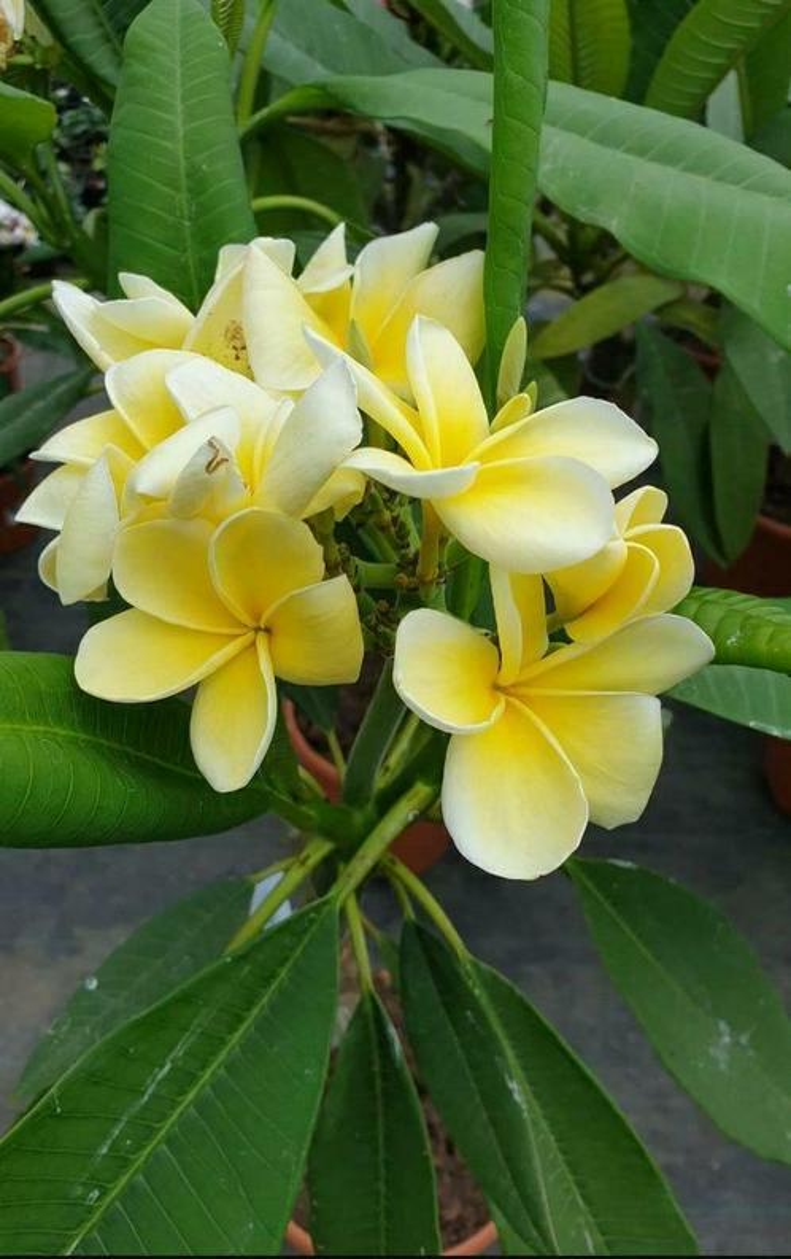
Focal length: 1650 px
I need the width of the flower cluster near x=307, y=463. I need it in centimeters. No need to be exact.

roughly 18 centimeters

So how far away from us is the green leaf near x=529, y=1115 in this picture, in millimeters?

571 millimeters.

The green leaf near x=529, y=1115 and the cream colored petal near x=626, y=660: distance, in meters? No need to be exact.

Roughly 0.23 meters in a straight line.

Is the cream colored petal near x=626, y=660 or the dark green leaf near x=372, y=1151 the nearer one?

The cream colored petal is nearer.

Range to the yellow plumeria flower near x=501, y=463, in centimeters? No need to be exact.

Close to 39 centimeters.

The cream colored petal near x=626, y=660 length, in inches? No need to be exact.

I'd say 2 inches.

